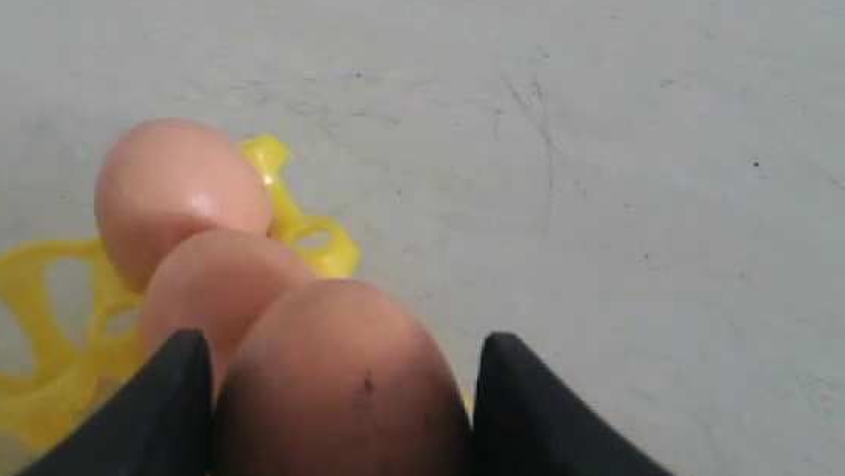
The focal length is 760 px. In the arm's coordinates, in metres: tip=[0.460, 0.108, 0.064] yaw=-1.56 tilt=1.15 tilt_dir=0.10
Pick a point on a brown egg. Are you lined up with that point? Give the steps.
Brown egg: at (344, 465)
Where the gripper would land if lowered straight down: (346, 386)
Error right in the image ≈ 0.003 m
Error up in the image ≈ -0.020 m
Image right, in the arm's axes = (cos(yaw), sin(yaw)) = (cos(-1.56), sin(-1.56)) = (0.011, -1.000)
Image up, in the arm's axes = (-sin(yaw), cos(yaw)) = (1.000, 0.011)
Move = error right × image right + error up × image up = 0.003 × (0.011, -1.000) + (-0.020) × (1.000, 0.011) = (-0.020, -0.003) m
New position = tip + move = (0.460, 0.108) + (-0.020, -0.003) = (0.440, 0.105) m
Length of the move = √((-0.020)² + (-0.003)²) = 0.02022 m
Lined up (within 0.02 m)? 0.02022 ≥ 0.02, so no
